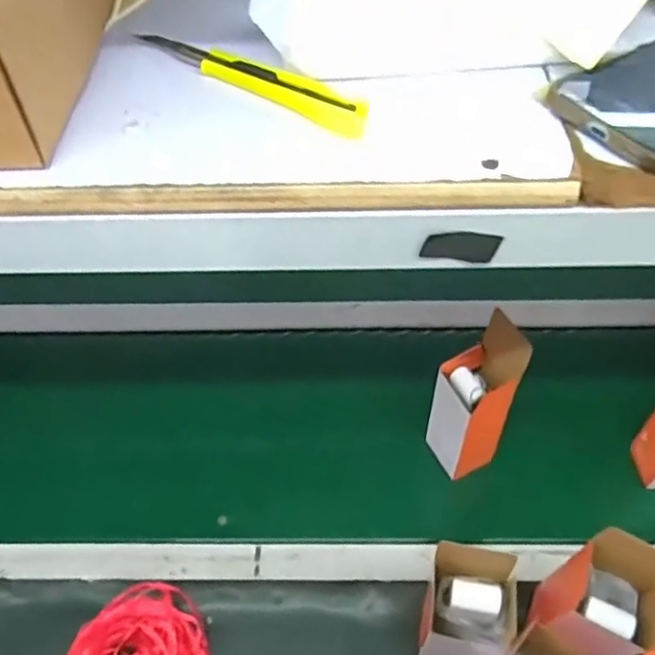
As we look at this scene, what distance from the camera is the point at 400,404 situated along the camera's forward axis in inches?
37.18

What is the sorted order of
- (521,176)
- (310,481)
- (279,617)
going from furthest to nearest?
(310,481)
(279,617)
(521,176)

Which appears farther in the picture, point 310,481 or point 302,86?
point 310,481

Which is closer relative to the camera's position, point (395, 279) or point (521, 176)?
point (521, 176)

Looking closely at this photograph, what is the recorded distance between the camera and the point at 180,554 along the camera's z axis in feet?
2.50

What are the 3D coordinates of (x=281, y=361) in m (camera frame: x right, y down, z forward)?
(-0.069, 0.051, 0.964)

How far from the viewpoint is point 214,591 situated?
2.378 ft

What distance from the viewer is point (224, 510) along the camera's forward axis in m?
1.04

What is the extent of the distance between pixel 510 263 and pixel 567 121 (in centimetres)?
7.4

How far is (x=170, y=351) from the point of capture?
0.97 meters

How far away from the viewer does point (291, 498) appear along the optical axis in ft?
3.34

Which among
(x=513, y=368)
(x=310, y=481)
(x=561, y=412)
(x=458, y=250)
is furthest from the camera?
(x=310, y=481)

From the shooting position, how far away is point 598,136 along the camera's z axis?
0.30 m

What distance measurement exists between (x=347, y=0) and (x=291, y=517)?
0.86 m

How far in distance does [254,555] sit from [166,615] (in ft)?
0.37

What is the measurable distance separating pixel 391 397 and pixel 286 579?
12.74 inches

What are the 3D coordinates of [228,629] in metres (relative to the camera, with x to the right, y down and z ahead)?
(-0.107, 0.325, 0.689)

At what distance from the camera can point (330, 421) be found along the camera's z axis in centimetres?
98.6

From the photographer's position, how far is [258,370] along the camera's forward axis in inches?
38.39

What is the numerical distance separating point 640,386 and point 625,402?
0.03m

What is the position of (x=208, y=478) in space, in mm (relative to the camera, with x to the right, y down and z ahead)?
(-193, 244, 1035)

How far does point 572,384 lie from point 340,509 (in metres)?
0.42

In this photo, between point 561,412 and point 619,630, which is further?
point 561,412
